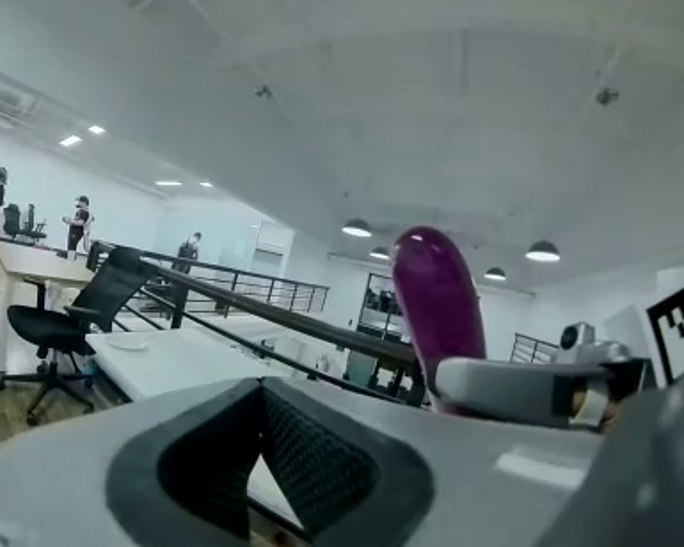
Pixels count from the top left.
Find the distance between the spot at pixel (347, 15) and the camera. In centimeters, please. 200.4 centimeters
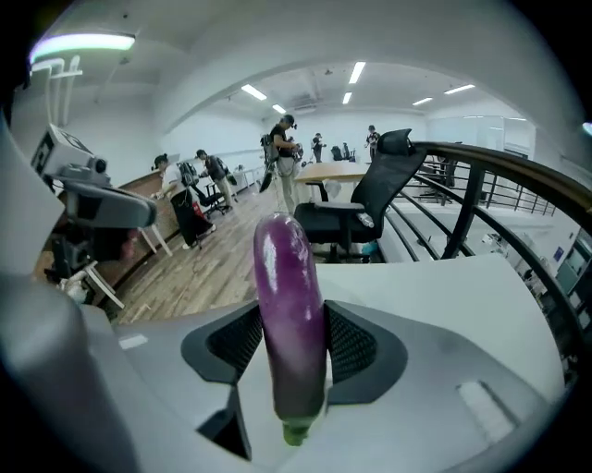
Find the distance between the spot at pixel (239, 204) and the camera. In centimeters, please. 361.3 centimeters
